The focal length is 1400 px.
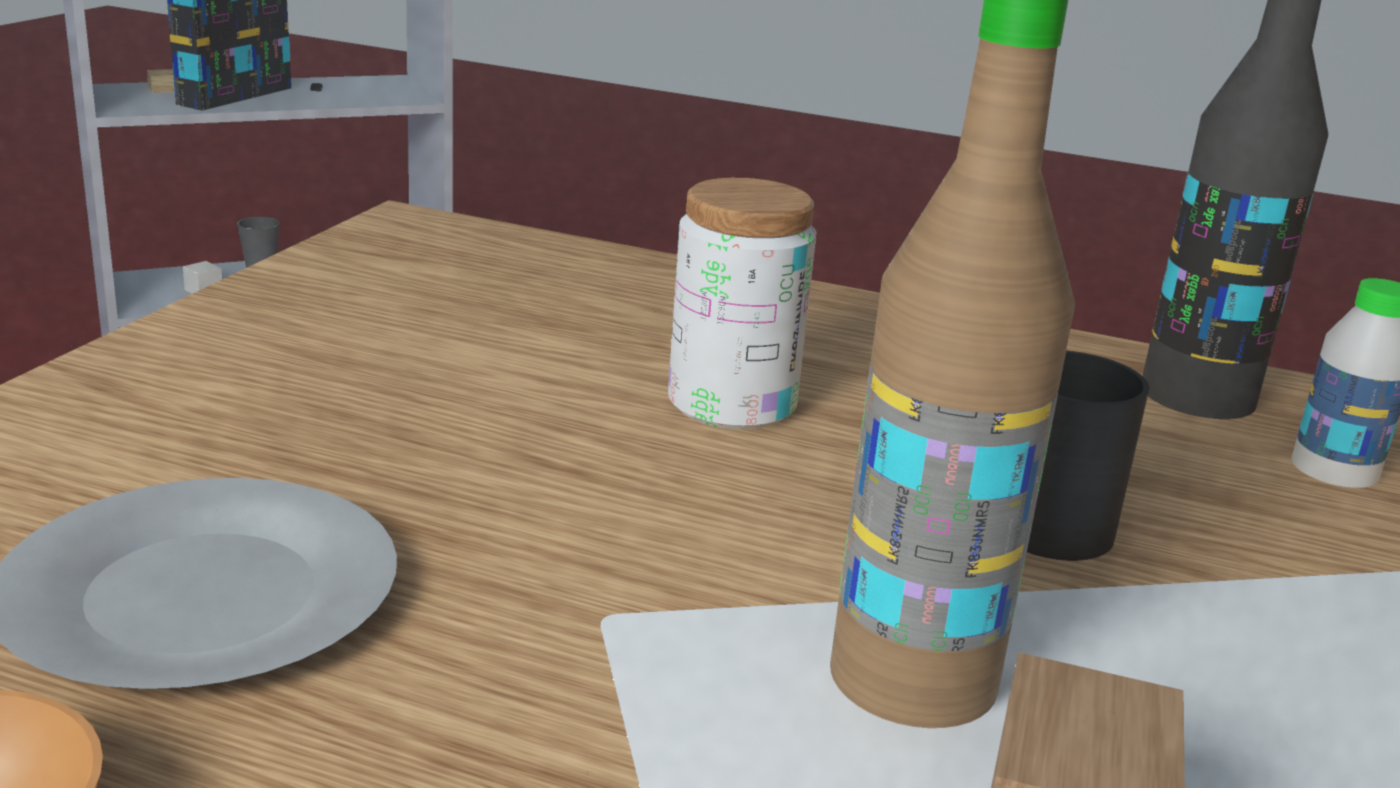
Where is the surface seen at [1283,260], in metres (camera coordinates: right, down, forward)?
(0.365, -0.084, 0.875)

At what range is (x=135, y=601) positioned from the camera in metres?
0.634

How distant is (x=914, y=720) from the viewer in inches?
23.49

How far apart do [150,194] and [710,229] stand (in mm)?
3344

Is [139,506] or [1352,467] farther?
[1352,467]

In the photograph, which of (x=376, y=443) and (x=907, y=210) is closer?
(x=376, y=443)

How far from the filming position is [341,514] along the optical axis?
699 millimetres

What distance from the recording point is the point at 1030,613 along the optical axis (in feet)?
2.251

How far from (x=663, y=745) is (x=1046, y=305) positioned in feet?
0.771

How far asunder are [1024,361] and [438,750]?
10.95 inches

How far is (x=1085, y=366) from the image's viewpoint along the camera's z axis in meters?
0.759

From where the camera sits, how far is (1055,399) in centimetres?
55.7

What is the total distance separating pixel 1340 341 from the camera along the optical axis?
819 mm

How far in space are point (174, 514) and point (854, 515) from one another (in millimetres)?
342

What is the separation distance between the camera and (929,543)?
0.562 meters

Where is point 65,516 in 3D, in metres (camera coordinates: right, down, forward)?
(-0.307, 0.059, 0.676)

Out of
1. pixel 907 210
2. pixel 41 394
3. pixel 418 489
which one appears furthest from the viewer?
pixel 907 210
